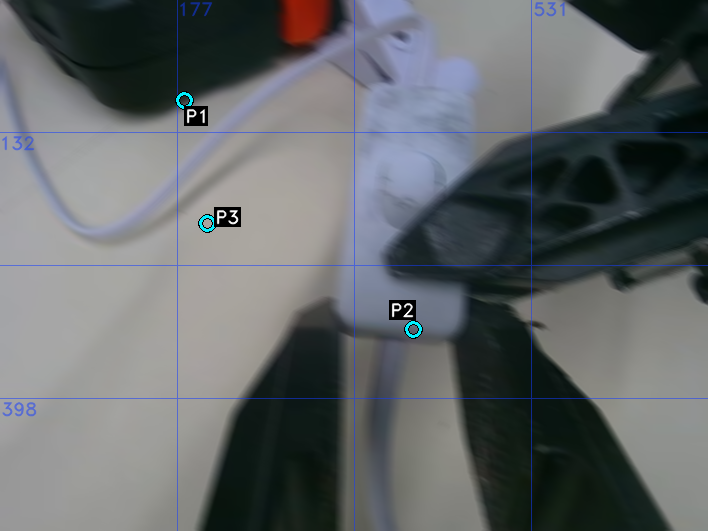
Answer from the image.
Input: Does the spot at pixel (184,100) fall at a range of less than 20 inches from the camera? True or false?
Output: True
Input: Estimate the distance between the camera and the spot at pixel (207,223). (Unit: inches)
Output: Depth: 8.6 inches.
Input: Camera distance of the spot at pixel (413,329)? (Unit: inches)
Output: Looks like 3.2 inches.
